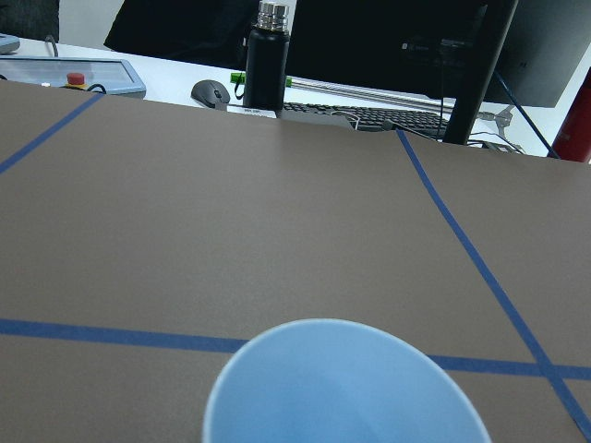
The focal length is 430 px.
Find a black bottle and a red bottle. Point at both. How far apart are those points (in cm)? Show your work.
Black bottle: at (270, 34), depth ≈ 65.7 cm
Red bottle: at (571, 145), depth ≈ 68.4 cm
Gap across the image ≈ 51.1 cm
Depth gap = 68.4 - 65.7 = 2.7 cm
Distance = sqrt(gap across the image^2 + depth gap^2) = sqrt(51.1^2 + 2.7^2) = 51.2 cm
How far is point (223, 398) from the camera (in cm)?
13.6
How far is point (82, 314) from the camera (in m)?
0.238
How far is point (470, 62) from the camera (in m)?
0.626
